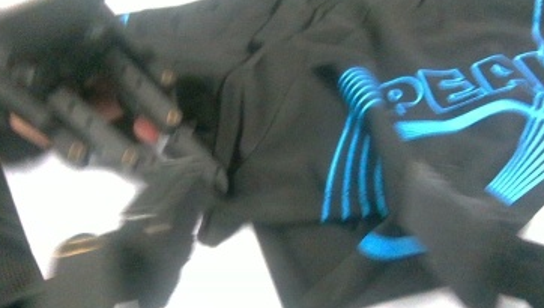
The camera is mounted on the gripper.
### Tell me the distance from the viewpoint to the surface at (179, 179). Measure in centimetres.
approximately 8.7 cm

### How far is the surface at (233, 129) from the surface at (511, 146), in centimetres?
approximately 15.6 cm

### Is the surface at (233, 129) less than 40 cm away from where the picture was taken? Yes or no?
yes

